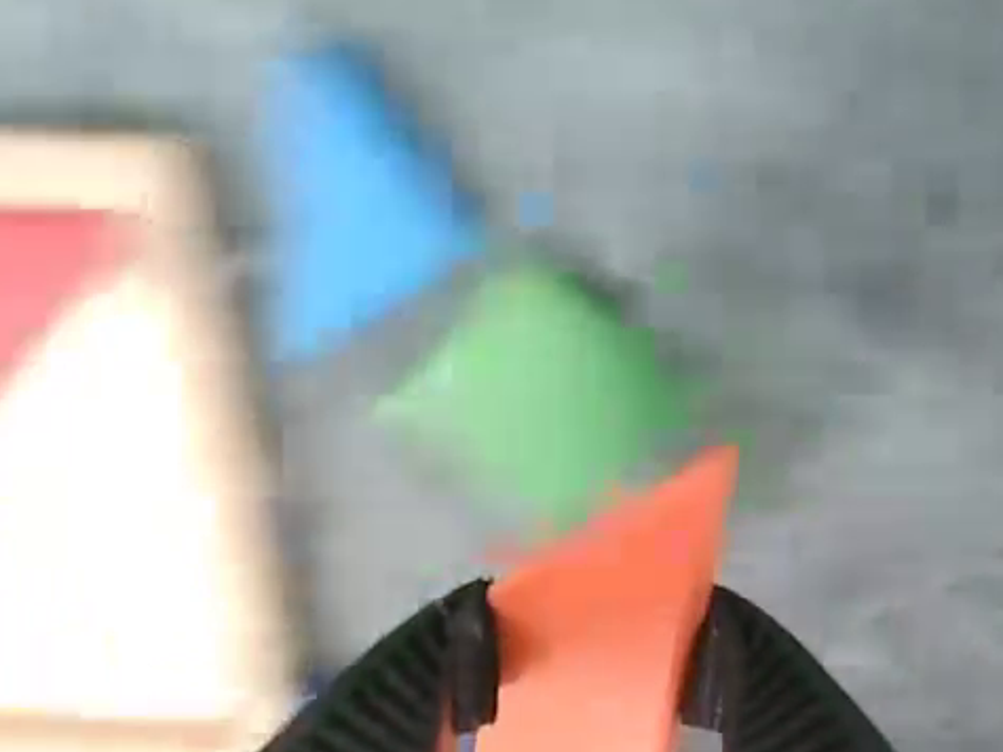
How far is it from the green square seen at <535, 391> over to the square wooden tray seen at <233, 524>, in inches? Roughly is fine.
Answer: 2 in.
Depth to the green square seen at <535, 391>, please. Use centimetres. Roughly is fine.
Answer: 16 cm.
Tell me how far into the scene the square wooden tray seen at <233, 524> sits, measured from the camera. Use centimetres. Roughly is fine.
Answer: 17 cm.
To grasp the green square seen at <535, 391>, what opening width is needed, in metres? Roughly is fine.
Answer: 0.04 m.
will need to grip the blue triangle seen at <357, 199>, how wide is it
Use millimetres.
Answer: 30 mm.
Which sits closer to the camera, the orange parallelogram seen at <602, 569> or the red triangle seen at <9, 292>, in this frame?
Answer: The orange parallelogram.
